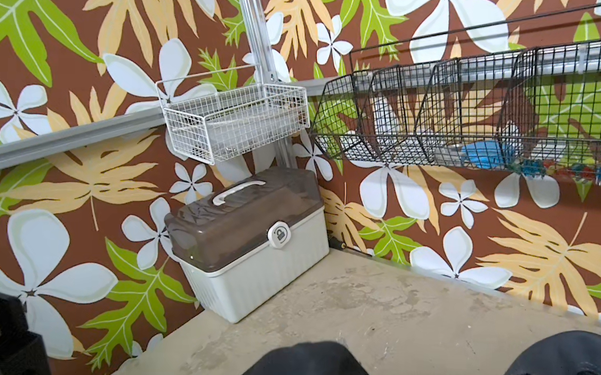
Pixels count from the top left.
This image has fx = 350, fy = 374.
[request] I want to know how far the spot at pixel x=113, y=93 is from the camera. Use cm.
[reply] 70.9 cm.
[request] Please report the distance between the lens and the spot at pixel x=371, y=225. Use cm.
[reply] 85.6 cm.
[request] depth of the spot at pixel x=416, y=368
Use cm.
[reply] 51.1 cm.
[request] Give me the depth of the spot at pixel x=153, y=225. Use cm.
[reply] 77.7 cm.
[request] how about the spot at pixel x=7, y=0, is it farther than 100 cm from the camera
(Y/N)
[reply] N.
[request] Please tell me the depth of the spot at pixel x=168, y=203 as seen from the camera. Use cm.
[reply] 79.7 cm.
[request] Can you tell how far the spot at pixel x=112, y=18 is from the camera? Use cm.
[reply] 70.2 cm.
